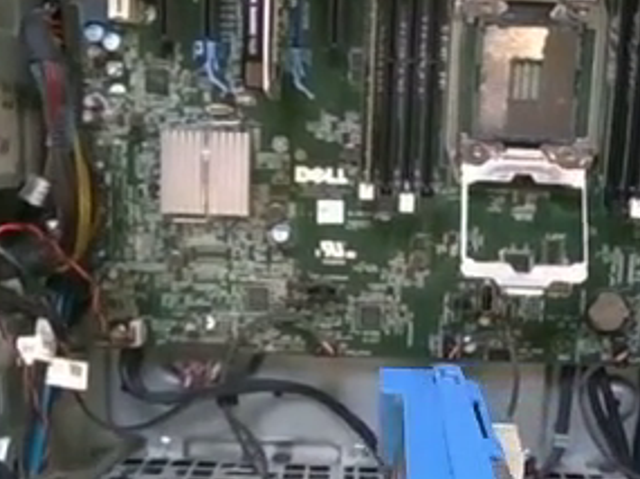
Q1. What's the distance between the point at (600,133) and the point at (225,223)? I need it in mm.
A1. roughly 197mm

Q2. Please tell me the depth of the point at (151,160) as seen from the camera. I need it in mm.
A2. roughly 468mm

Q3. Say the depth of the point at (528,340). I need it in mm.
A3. roughly 469mm

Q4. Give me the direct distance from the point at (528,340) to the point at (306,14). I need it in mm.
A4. roughly 202mm

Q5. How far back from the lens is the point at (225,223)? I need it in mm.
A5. roughly 469mm

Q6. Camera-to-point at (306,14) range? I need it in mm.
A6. roughly 453mm

